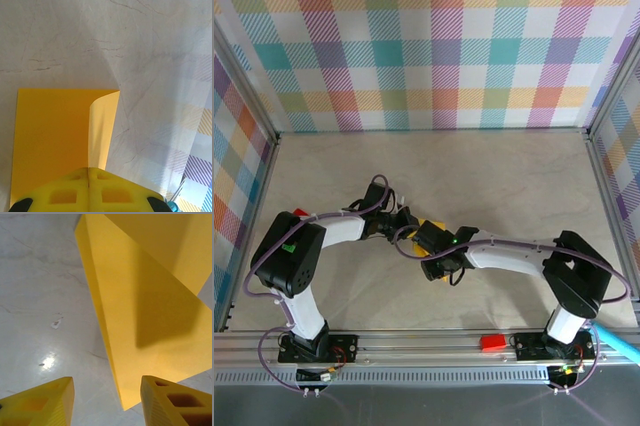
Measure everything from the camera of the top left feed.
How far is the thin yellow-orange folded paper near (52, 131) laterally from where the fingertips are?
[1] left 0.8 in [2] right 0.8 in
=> [1]
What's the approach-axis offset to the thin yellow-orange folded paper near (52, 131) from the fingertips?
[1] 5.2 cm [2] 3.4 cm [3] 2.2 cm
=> [3]
